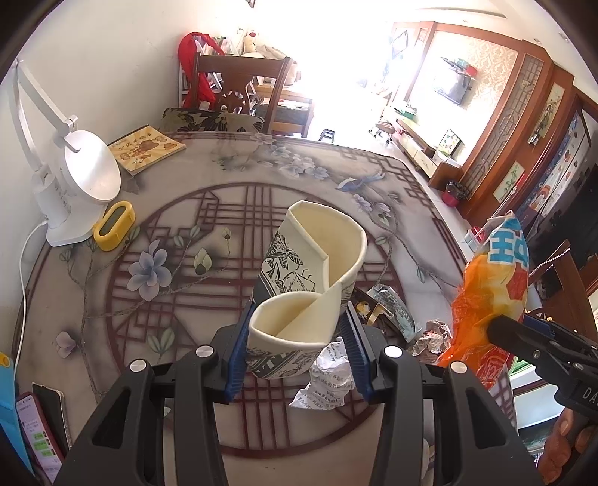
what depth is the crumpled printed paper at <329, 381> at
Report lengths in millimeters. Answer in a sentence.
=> The crumpled printed paper at <329, 381> is at a depth of 184 millimeters.
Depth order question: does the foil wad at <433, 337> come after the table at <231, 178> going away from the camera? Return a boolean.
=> False
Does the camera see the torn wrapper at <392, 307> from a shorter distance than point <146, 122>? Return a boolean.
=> True
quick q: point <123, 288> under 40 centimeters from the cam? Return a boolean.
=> True
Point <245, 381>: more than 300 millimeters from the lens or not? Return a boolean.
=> False
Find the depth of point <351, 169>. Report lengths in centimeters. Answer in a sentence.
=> The estimated depth of point <351, 169> from the camera is 53 centimeters.
